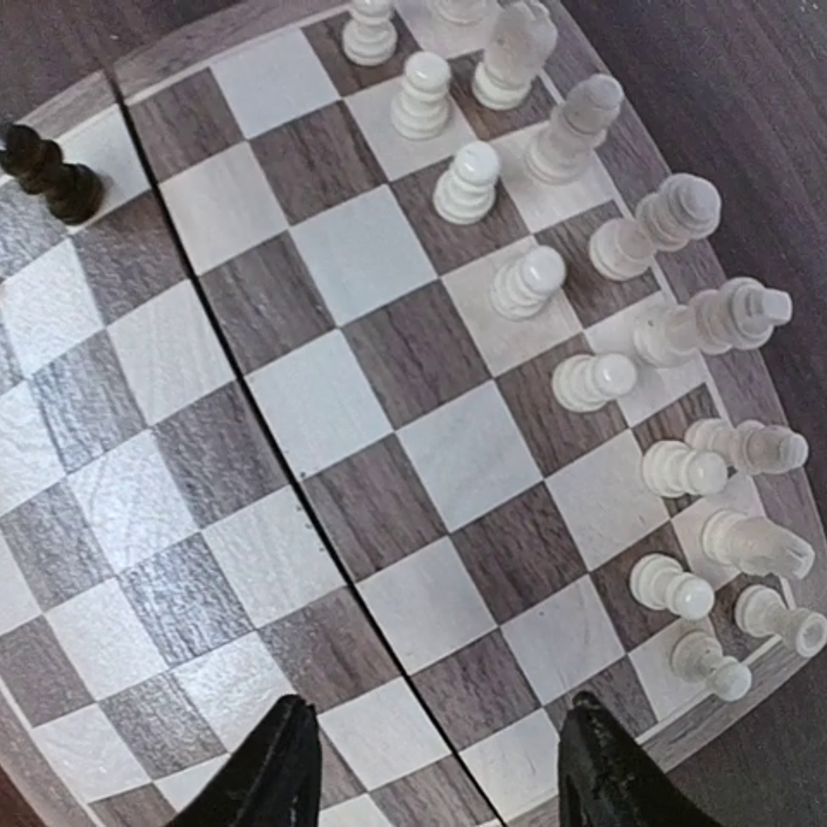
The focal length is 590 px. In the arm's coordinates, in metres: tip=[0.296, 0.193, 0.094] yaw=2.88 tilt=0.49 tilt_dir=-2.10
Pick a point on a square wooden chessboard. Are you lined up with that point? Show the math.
Square wooden chessboard: pixel (276, 469)
Where the gripper would land: (408, 626)
Gap right in the picture ~ -0.033 m
Gap up in the picture ~ 0.043 m
Picture right, in the arm's axes = (cos(yaw), sin(yaw)) = (cos(2.88), sin(2.88)) = (-0.966, 0.259)
Picture up, in the arm's axes = (-sin(yaw), cos(yaw)) = (-0.259, -0.966)
Move = gap right * picture right + gap up * picture up = -0.033 * (-0.966, 0.259) + 0.043 * (-0.259, -0.966) = (0.021, -0.050) m
Goal = tip + move = (0.296, 0.193) + (0.021, -0.050) = (0.317, 0.143) m
Distance to move = sqrt(0.021**2 + (-0.050)**2) = 0.054 m
Lined up (within 0.02 m)? 0.054 >= 0.02, so no
